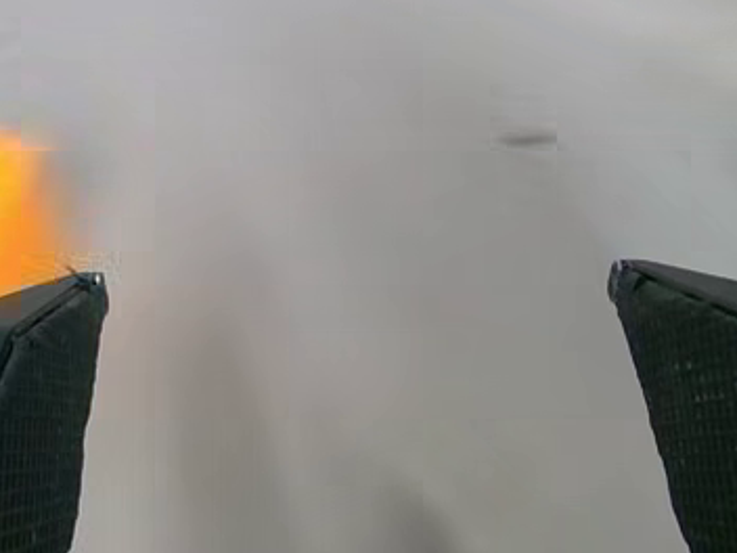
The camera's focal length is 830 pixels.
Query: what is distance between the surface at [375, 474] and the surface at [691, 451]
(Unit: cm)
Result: Around 7.5cm.
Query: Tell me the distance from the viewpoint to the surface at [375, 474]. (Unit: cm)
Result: 15.3cm.
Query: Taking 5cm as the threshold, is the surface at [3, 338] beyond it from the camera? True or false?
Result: True
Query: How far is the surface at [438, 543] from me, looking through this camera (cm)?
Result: It's 14.4cm away.
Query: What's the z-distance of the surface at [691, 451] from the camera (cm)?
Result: Close to 8.8cm.
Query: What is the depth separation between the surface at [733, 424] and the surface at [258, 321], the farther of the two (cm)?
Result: About 9.6cm further away.
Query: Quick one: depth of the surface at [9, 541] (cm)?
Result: Estimated at 6.7cm.
